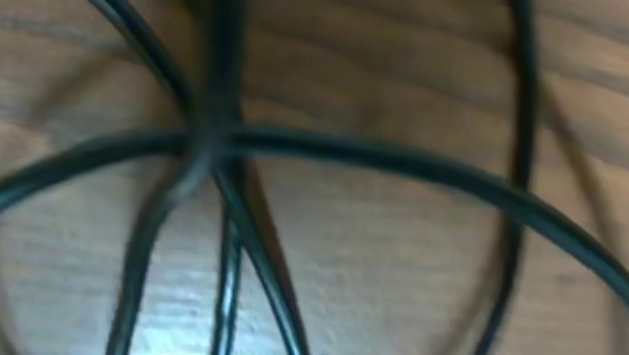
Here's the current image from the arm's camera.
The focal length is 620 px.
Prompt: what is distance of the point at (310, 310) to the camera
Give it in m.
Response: Looks like 0.146 m.

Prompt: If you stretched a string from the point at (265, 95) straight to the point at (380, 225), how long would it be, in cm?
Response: Best guess: 4.1 cm.

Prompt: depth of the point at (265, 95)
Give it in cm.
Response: About 13.8 cm.

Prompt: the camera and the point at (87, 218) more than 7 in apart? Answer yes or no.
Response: No

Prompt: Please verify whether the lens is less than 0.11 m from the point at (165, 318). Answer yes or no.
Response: No

